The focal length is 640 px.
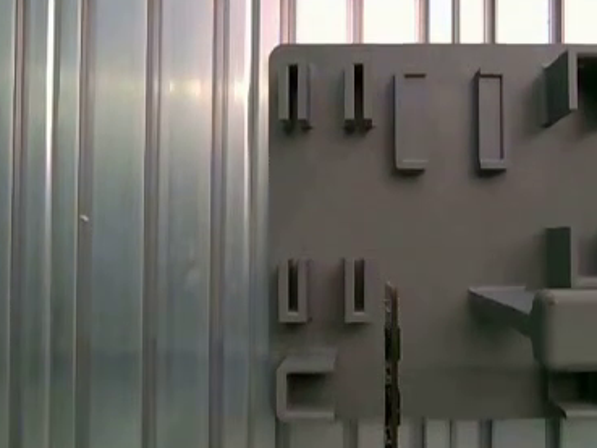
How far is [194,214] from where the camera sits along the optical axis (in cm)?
38.1

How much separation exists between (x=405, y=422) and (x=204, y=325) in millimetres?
130

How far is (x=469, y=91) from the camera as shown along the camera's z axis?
363mm

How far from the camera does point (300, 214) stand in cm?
37.0

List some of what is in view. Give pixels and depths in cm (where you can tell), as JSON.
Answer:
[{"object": "ram", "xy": [390, 364]}, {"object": "fixture", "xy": [457, 204], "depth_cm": 36.3}]

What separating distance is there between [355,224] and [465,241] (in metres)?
0.064

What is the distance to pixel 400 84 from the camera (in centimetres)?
35.8

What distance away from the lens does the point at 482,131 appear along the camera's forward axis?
13.94 inches

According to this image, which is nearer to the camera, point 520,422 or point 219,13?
point 520,422

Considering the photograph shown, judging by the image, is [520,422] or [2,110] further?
[2,110]

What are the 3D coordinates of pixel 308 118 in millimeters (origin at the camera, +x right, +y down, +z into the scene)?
(6, -58, 355)

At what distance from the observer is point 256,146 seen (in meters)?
0.380

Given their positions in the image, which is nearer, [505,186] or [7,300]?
[505,186]

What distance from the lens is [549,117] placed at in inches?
14.03

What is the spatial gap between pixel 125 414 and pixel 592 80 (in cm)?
33.3

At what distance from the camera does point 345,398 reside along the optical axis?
14.42 inches

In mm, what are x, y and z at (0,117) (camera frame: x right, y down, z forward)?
(-174, -63, 392)

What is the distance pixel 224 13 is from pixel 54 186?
14.3 cm
